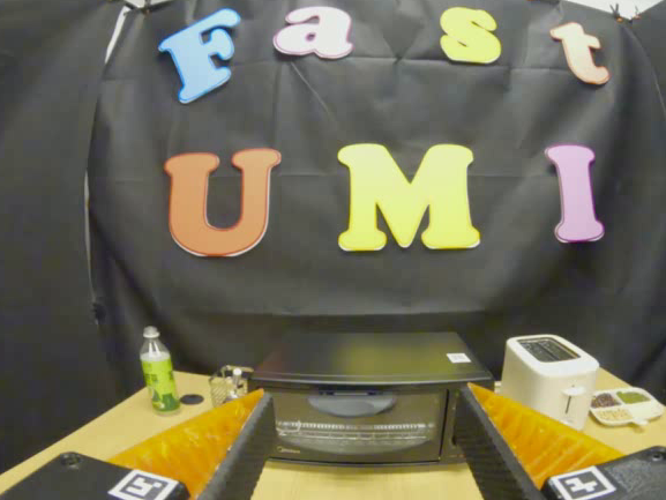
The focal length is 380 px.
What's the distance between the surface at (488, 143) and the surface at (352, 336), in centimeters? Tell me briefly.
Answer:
Between the surface at (488, 143) and the surface at (352, 336), the distance is 68.6 cm.
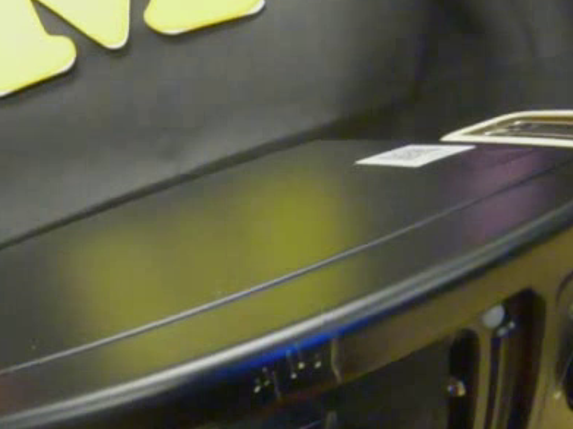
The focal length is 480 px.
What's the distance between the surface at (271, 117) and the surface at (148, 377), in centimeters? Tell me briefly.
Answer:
Between the surface at (271, 117) and the surface at (148, 377), the distance is 46.4 cm.
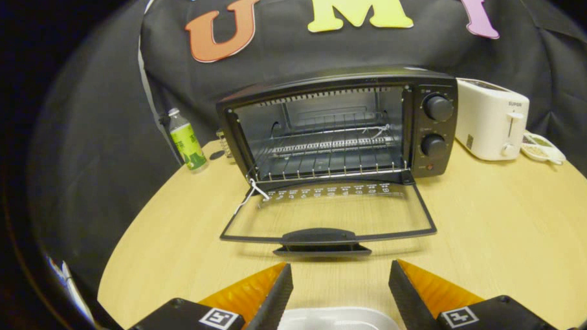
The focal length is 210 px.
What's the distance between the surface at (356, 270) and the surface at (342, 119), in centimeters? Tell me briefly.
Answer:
Between the surface at (356, 270) and the surface at (342, 119), the distance is 37.4 cm.
